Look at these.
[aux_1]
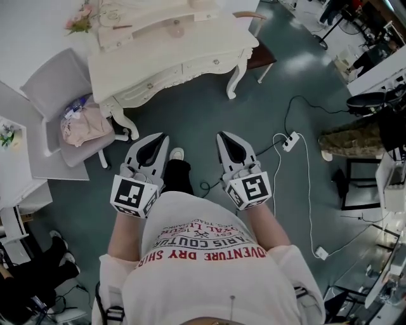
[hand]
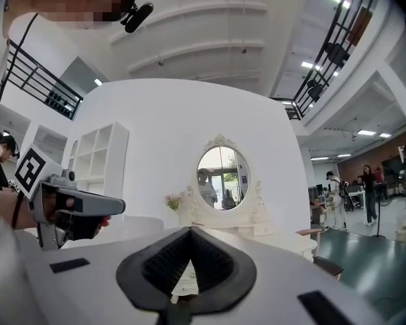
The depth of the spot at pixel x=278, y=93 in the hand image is 4.03 metres.
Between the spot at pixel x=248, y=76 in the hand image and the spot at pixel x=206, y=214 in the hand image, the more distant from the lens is the spot at pixel x=248, y=76 in the hand image.
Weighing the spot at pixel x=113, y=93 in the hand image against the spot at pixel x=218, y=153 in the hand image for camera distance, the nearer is the spot at pixel x=218, y=153 in the hand image.
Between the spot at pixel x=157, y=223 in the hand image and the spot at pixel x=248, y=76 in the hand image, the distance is 5.69 metres.
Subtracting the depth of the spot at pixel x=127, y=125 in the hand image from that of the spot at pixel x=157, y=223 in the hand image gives -0.42 metres.
